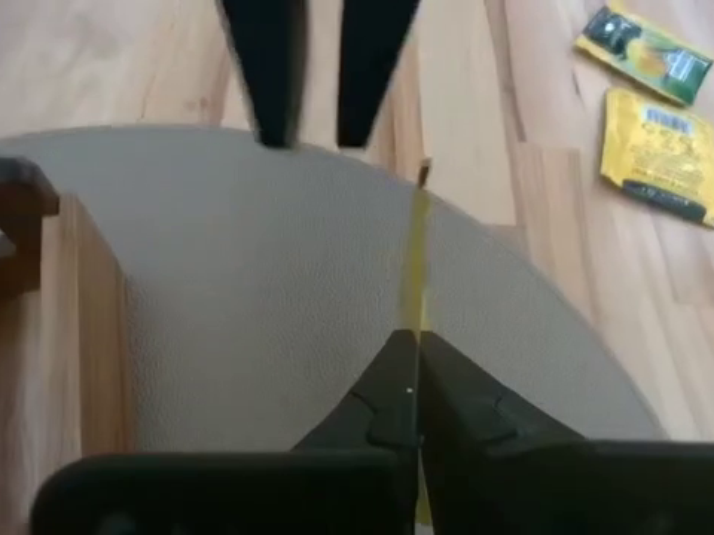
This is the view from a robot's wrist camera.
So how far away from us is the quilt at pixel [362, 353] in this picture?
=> This image doesn't seem to have a quilt in it.
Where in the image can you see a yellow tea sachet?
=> [417, 254]
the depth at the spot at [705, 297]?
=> I'd estimate 210 mm.
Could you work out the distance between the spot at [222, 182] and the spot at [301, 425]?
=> Around 102 mm.
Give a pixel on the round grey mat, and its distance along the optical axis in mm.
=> [269, 297], 178 mm
